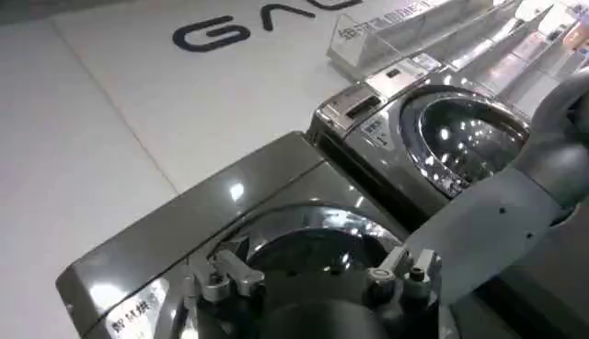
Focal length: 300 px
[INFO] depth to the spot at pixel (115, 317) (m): 0.5
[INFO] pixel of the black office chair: Not in frame
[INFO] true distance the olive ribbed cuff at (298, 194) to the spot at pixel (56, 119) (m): Not in the image
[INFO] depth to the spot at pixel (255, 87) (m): 2.2
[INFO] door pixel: (318, 244)
